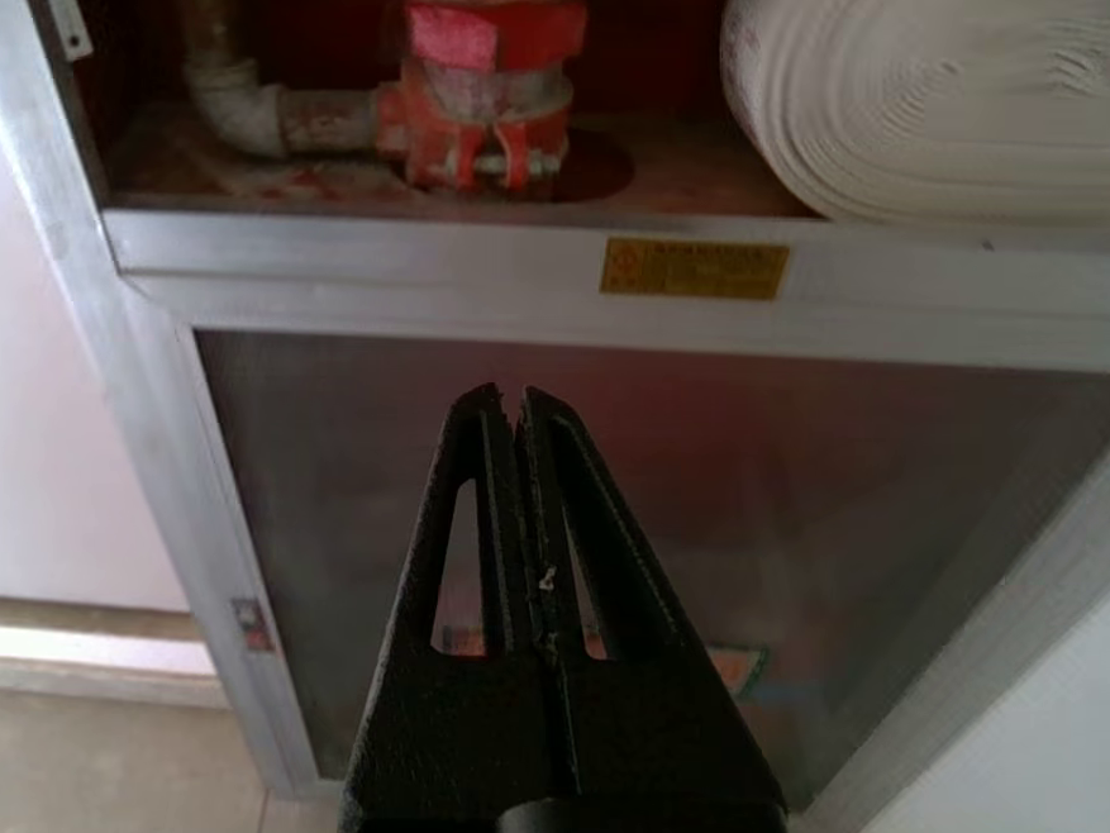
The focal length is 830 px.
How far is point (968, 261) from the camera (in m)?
0.411
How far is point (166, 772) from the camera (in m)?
1.186
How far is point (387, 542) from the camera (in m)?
0.622
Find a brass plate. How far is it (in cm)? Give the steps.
Position in the image: (692, 269)
Endpoints: (603, 264), (783, 273)
Size in pixels = √((783 − 603)² + (273 − 264)²) = 180 px
True size ≈ 9.2 cm
Depth = focal length × true size ÷ size in pixels = 830 × 9.2 ÷ 180 = 42.4 cm
